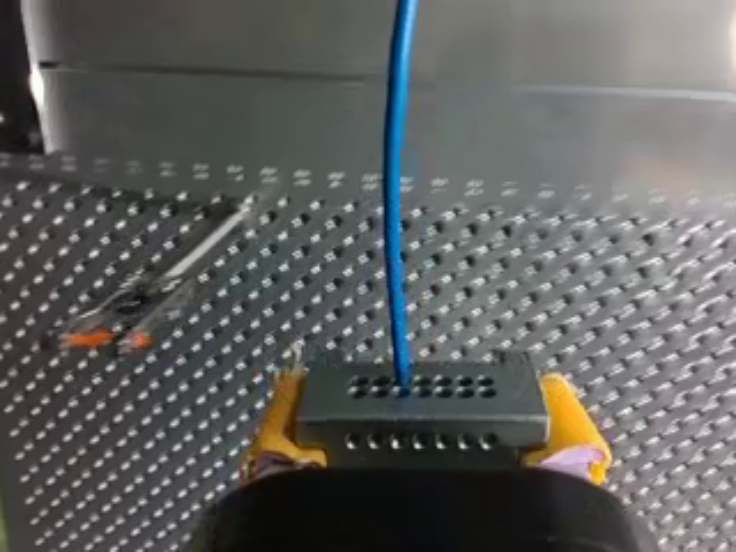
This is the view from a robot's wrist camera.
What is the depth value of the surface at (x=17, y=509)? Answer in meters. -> The camera is 0.538 meters from the surface at (x=17, y=509).
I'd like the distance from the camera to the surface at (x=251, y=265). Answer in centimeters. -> Looks like 43.3 centimeters.
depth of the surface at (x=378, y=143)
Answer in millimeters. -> The depth is 389 millimeters.
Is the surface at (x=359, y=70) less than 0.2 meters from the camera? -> Nope.
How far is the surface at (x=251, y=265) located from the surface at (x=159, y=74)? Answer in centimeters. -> Looks like 11.9 centimeters.
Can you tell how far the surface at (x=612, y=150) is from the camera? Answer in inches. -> The depth is 14.6 inches.
